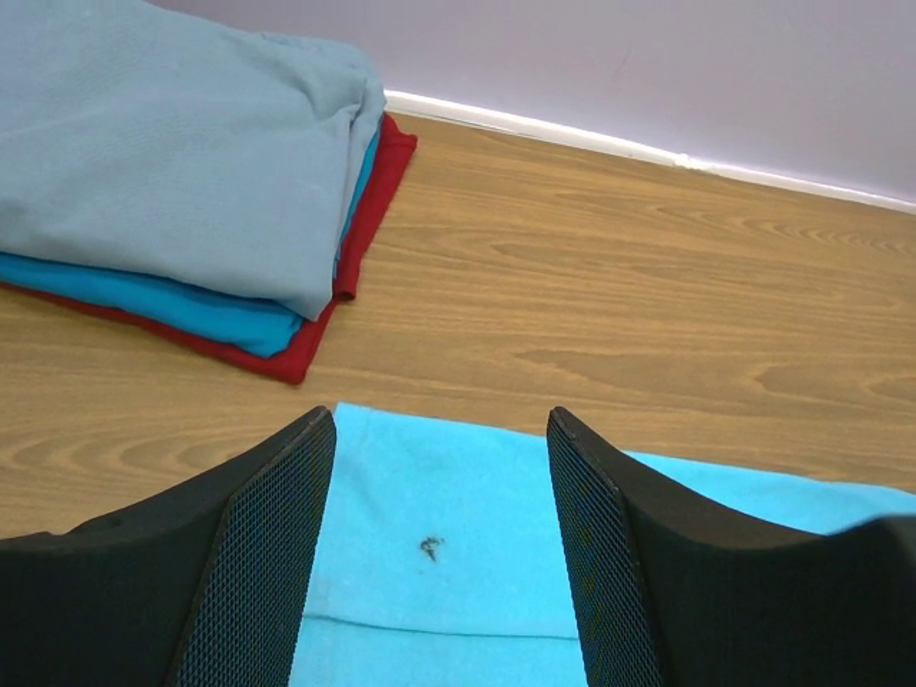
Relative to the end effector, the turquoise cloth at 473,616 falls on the right.
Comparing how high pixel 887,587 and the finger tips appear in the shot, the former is lower.
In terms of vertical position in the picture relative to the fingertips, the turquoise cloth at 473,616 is further down.
